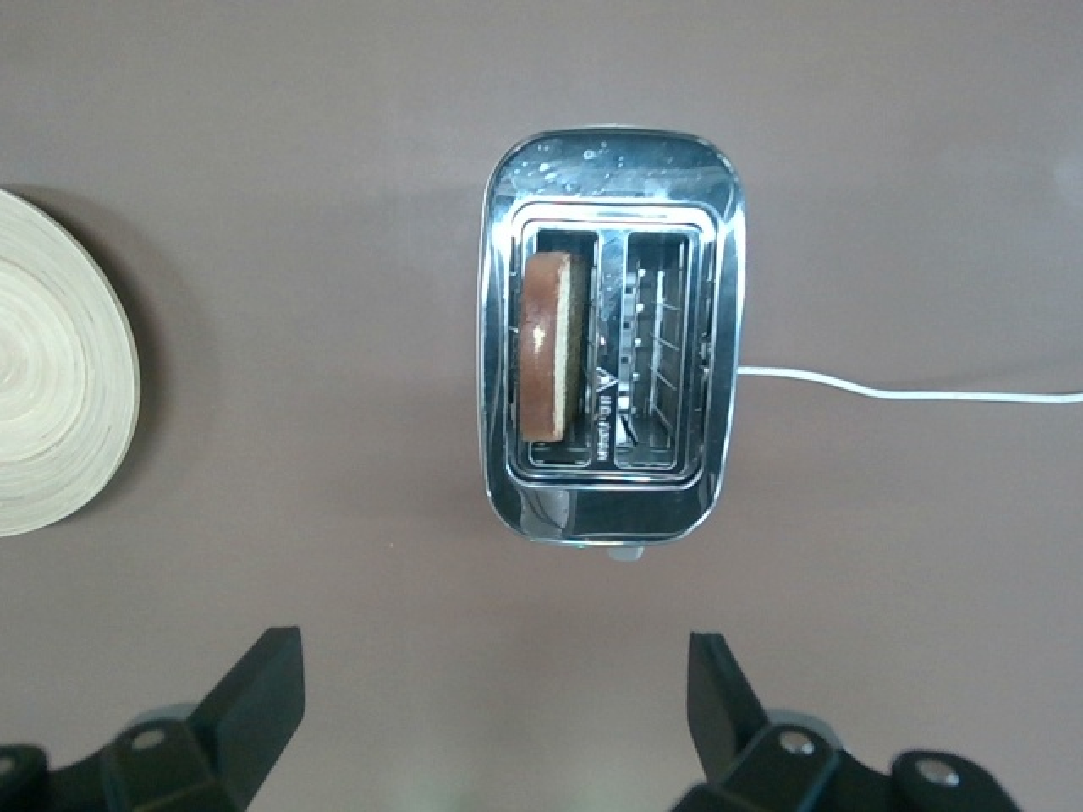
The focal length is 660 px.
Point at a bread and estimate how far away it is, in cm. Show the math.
Position in the image: (554, 278)
Edges: (546, 440), (555, 252)
Size in the image = √((555 − 546)² + (440 − 252)²) = 188 px
Real size ≈ 10.0 cm
Distance from the camera = focal length × real size / size in the image = 660 × 10.0 / 188 = 35.1 cm
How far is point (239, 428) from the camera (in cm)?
58.8
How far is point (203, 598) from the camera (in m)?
0.62
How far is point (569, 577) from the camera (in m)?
0.61
